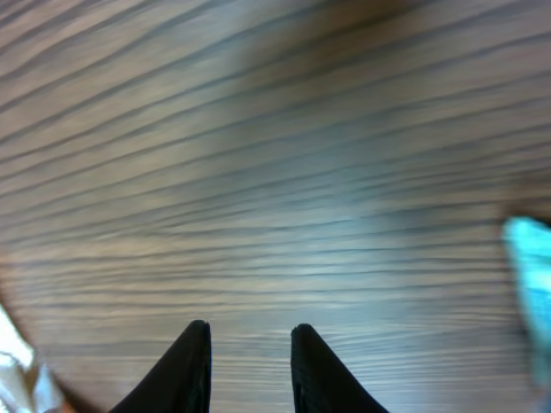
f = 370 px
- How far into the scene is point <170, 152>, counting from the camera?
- 137 millimeters
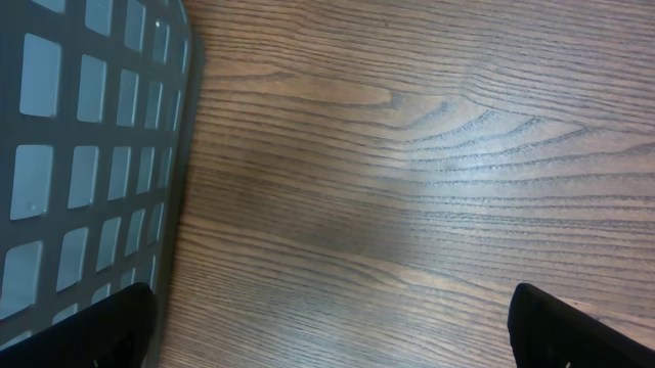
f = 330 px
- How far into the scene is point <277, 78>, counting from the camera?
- 247 millimeters
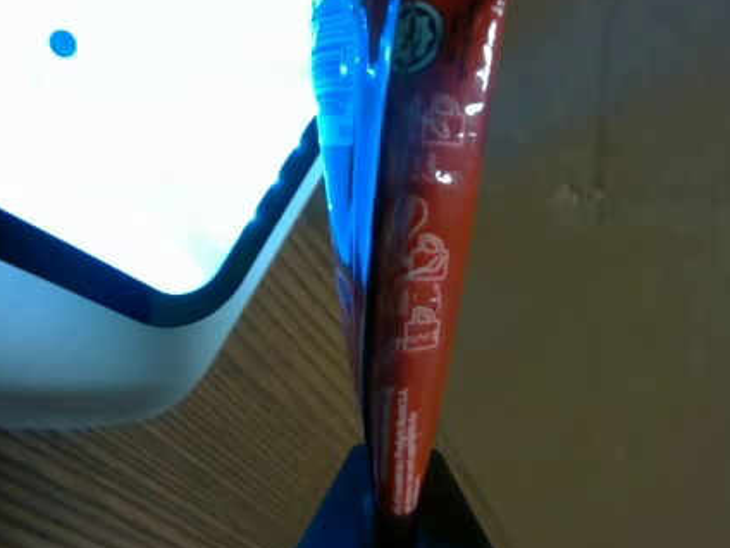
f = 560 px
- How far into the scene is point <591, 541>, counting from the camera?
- 427 millimeters
